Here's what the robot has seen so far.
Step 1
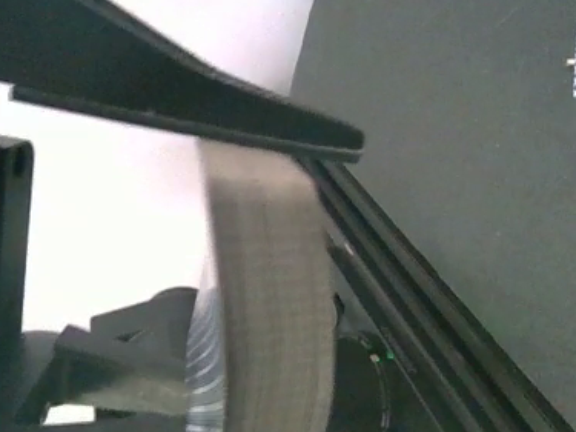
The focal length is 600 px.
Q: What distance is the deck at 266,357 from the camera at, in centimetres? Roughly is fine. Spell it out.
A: eight centimetres
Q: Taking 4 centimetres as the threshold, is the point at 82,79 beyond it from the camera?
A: yes
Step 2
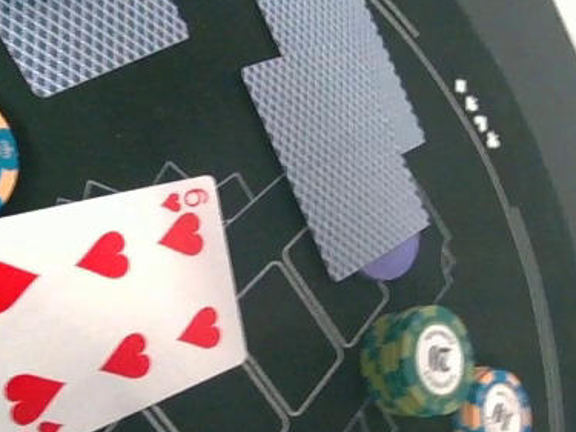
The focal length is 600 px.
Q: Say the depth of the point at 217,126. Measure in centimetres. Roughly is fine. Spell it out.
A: twenty-one centimetres
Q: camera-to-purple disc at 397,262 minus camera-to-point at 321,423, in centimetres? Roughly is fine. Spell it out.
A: four centimetres
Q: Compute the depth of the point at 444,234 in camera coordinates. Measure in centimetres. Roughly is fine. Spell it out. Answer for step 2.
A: twenty-eight centimetres
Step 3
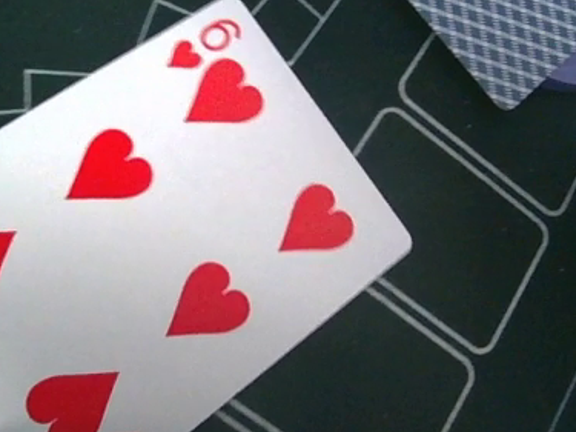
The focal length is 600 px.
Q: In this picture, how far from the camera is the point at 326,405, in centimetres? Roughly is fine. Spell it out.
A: eleven centimetres
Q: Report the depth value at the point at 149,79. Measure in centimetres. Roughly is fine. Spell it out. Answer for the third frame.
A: eleven centimetres
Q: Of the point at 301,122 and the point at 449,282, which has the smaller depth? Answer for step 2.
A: the point at 301,122
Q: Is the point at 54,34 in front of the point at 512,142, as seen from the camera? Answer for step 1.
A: yes
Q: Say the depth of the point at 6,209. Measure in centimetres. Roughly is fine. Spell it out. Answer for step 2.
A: sixteen centimetres
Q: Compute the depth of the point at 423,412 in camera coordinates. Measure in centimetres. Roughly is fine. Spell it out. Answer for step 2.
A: twenty-two centimetres
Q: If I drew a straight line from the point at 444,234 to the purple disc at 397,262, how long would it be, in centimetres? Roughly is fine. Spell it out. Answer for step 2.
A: four centimetres
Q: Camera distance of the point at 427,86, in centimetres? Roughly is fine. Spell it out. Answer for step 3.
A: thirteen centimetres
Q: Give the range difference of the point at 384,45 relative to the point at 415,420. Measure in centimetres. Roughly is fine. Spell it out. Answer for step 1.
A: seven centimetres
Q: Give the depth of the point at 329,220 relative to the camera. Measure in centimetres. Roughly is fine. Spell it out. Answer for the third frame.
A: twelve centimetres
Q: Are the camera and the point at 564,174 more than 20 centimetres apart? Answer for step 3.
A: no
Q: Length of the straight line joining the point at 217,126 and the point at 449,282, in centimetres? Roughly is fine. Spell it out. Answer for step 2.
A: thirteen centimetres
